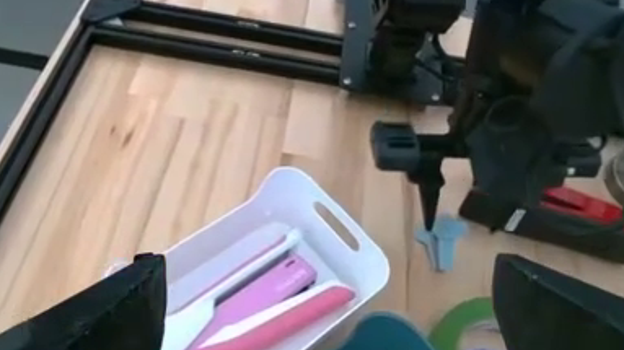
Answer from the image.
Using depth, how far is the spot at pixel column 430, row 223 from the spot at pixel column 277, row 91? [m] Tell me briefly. Straight line: 0.262 m.
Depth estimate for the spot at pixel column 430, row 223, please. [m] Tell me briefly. 0.478 m.
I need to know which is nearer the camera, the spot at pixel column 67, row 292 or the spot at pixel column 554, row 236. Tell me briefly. It looks like the spot at pixel column 67, row 292 is nearer.
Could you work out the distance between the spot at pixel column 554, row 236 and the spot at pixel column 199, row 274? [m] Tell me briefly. They're about 0.365 m apart.
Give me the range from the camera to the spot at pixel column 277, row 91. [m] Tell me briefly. It's about 0.639 m away.
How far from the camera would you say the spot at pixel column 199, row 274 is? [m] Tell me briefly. 0.461 m.
